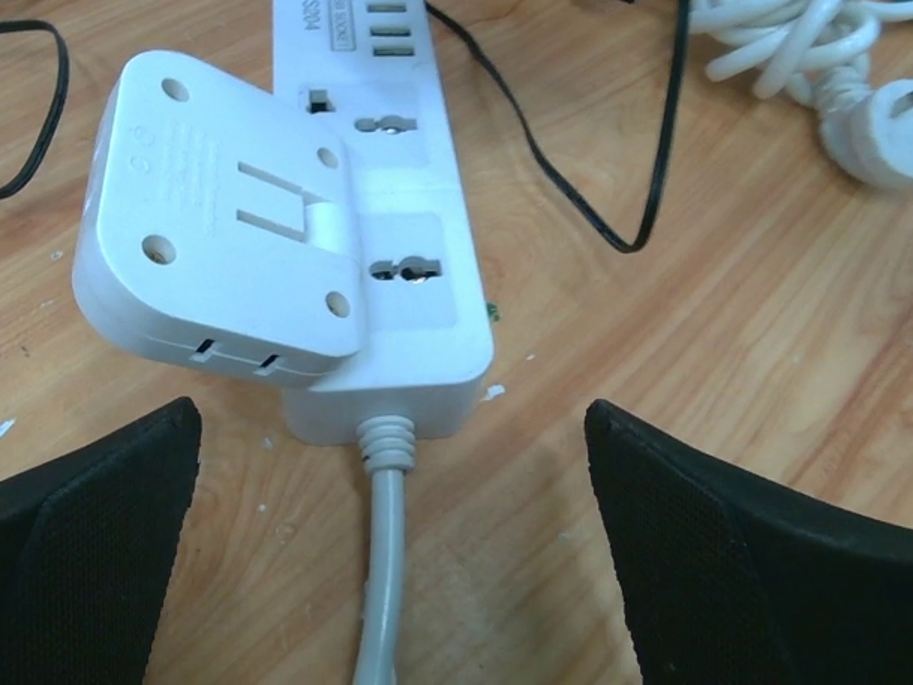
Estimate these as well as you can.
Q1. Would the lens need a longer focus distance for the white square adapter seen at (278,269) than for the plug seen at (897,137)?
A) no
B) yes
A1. A)

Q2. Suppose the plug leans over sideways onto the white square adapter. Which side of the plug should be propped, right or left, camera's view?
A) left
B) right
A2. A)

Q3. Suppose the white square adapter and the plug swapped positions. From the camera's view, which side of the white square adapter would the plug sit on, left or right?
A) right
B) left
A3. B)

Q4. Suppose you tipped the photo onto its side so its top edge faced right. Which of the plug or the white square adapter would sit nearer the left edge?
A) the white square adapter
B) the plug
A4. A)

